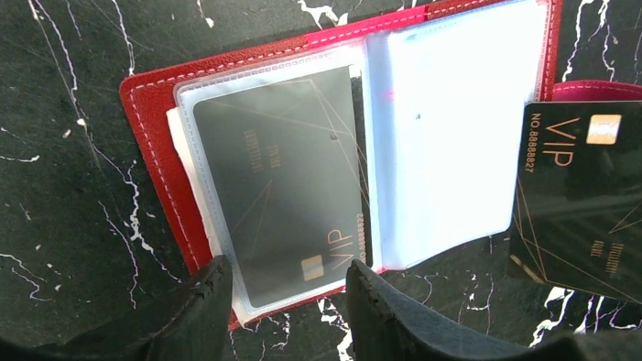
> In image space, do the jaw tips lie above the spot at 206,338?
Yes
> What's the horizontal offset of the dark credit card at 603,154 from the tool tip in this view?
Right: 11.7 cm
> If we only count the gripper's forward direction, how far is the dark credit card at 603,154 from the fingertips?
Approx. 2.8 cm
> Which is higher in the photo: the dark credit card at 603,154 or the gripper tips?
The dark credit card at 603,154
